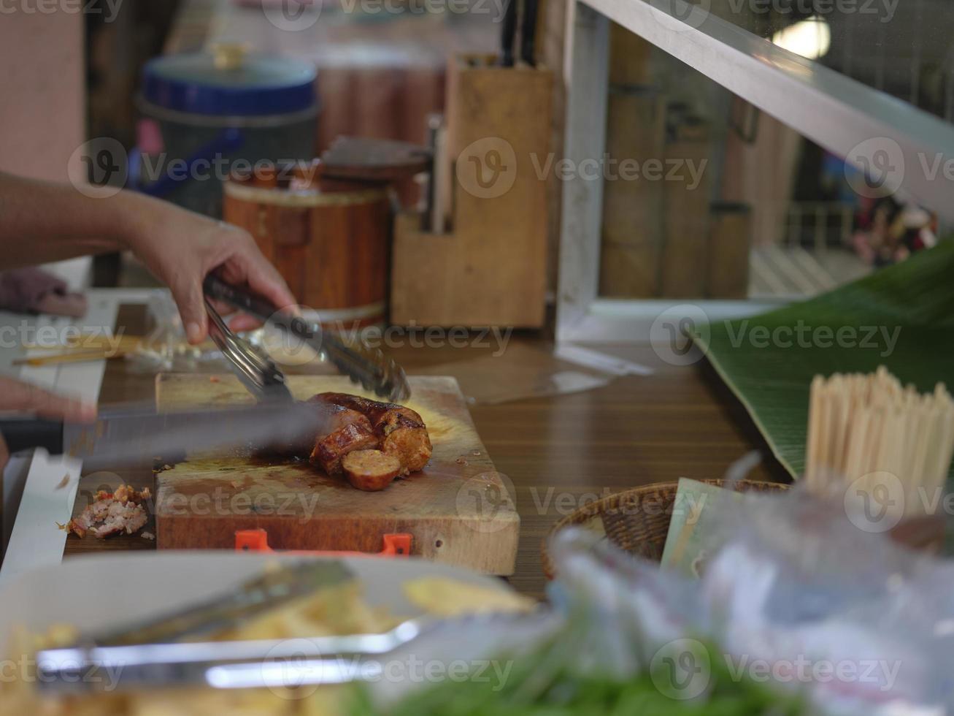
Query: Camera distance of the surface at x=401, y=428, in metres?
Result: About 1.17 metres
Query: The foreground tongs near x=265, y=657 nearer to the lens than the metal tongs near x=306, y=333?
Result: Yes
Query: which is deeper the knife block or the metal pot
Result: The metal pot
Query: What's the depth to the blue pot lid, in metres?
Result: About 2.05 metres
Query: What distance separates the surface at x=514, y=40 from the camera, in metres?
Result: About 1.61 metres
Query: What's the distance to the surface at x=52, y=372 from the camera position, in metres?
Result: About 1.43 metres
